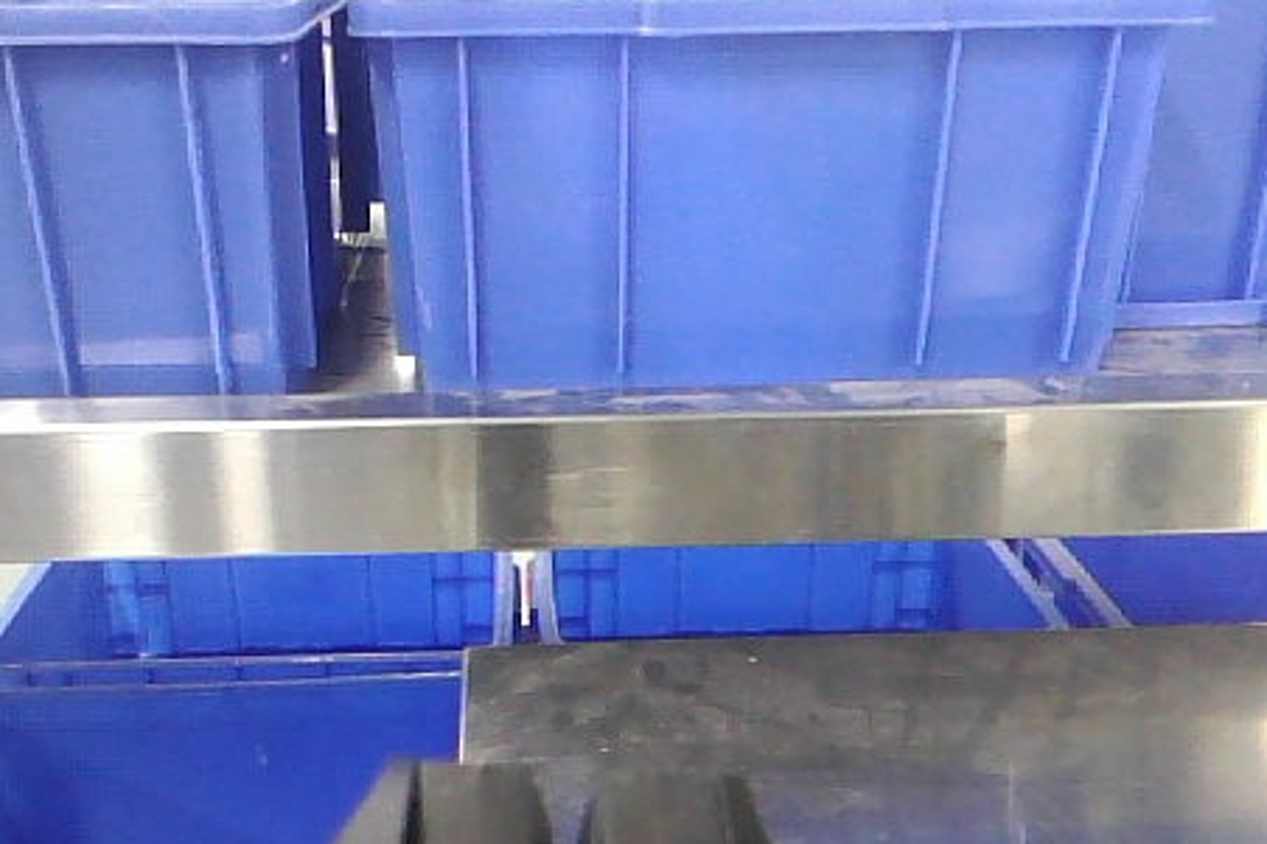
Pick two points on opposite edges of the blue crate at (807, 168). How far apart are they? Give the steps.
Actual span ≈ 32.5 cm
Edge pixels: (381, 174), (1144, 164)
Apparent span = √((1144 − 381)² + (174 − 164)²) = 763 px
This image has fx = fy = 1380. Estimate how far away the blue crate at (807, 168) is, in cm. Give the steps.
Distance from the camera = focal length × actual span / apparent span = 1380 × 32.5 / 763 = 58.8 cm
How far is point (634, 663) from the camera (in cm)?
58.8
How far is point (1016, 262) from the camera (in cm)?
61.0
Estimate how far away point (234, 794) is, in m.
1.121
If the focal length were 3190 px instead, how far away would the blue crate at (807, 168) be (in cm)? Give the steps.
Distance from the camera = focal length × actual span / apparent span = 3190 × 32.5 / 763 = 135.9 cm
